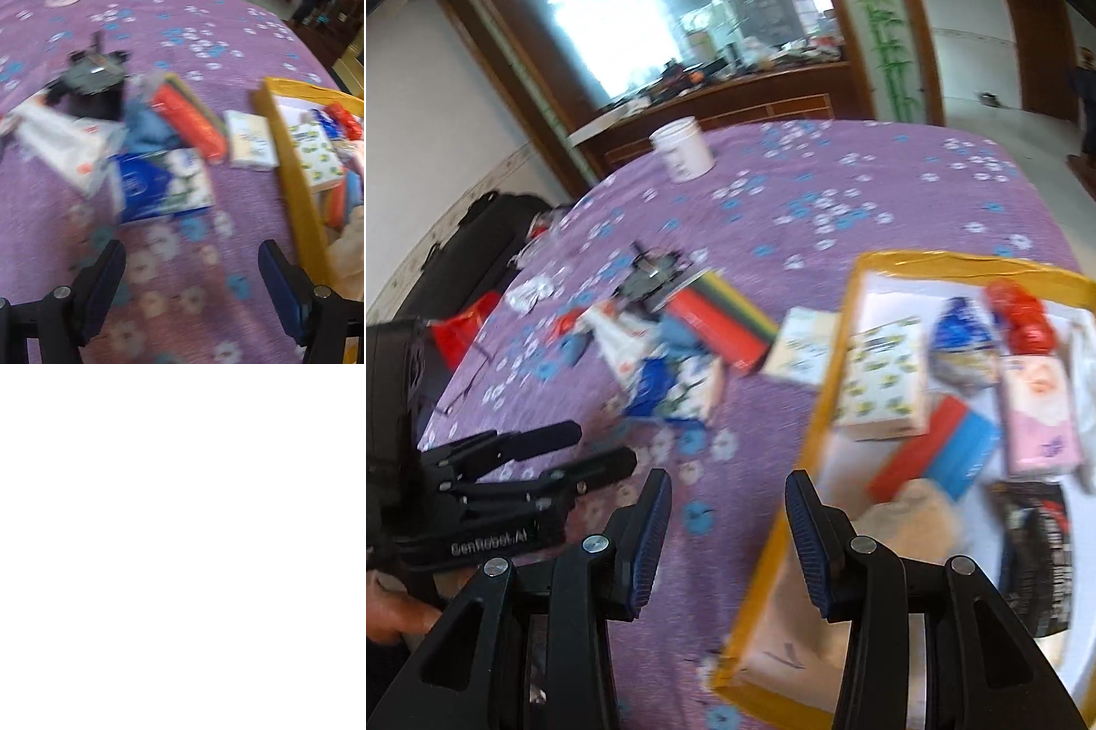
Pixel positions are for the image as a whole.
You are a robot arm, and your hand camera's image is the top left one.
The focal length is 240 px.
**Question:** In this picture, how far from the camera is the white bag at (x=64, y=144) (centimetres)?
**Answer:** Approximately 17.1 cm

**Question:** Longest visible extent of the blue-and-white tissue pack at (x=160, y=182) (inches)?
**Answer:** Approximately 3.0 in

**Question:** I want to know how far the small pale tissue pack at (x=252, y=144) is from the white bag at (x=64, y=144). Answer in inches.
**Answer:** Approximately 6.7 in

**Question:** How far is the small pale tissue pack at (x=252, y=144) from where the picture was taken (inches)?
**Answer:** Approximately 9.0 in

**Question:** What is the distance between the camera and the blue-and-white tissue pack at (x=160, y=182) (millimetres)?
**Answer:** Approximately 177 mm

